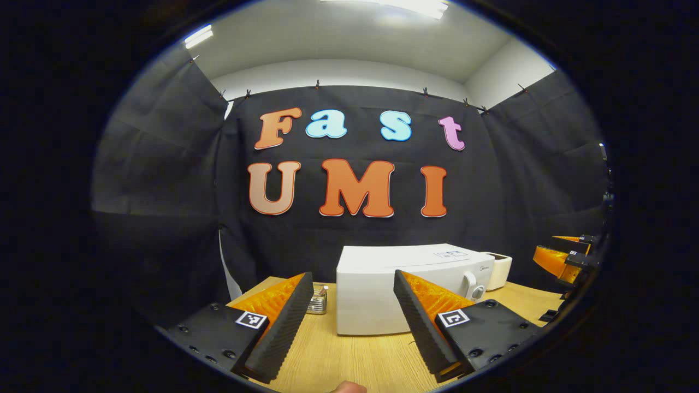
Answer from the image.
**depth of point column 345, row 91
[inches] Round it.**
39 inches.

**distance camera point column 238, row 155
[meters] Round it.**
0.89 meters.

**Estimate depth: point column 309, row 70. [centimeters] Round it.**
134 centimeters.

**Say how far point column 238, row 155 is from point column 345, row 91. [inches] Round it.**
33 inches.

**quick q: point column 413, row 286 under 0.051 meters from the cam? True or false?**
False.

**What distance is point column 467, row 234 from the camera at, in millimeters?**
856 millimeters.

